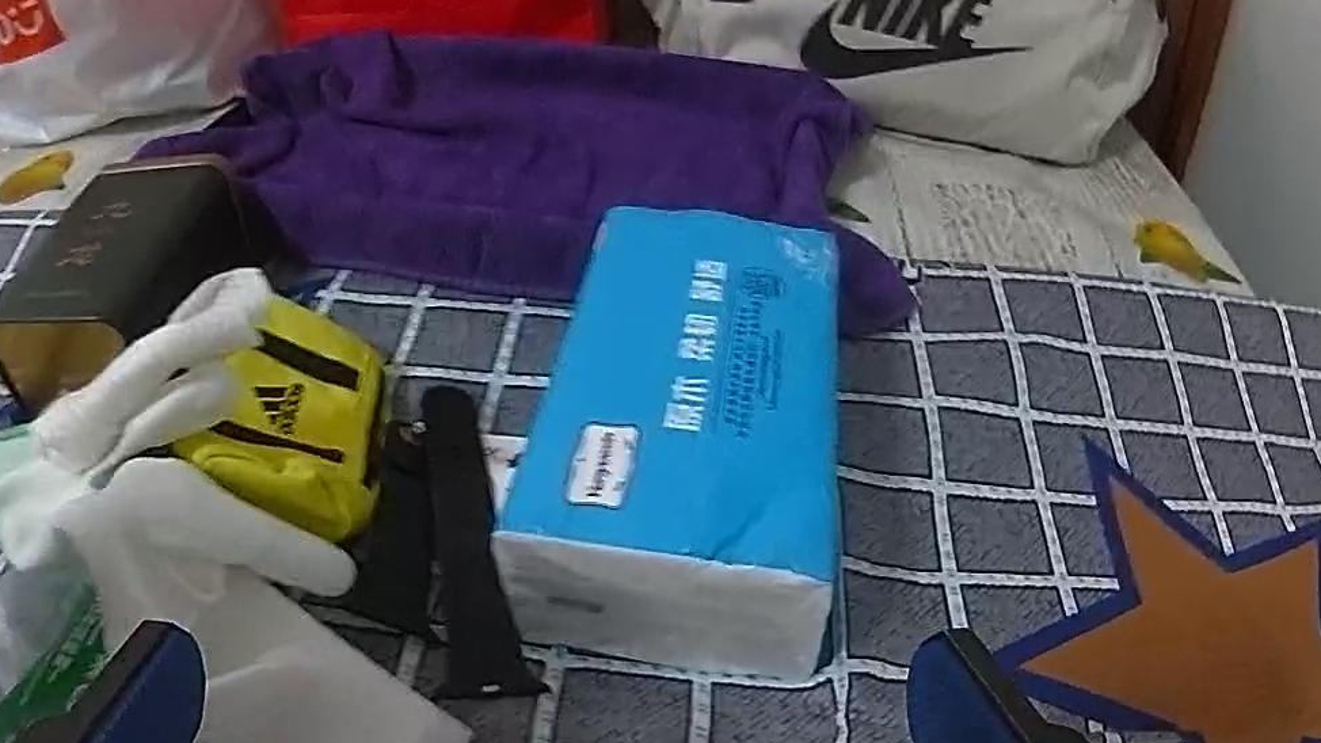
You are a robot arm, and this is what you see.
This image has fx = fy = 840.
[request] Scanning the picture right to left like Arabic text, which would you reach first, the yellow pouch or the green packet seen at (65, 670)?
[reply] The yellow pouch.
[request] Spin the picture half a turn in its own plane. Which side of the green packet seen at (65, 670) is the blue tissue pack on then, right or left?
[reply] Left.
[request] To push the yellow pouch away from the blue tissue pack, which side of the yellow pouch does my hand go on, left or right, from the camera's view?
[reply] Right.
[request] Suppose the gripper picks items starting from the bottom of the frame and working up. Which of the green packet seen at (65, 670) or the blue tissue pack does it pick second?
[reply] The blue tissue pack.
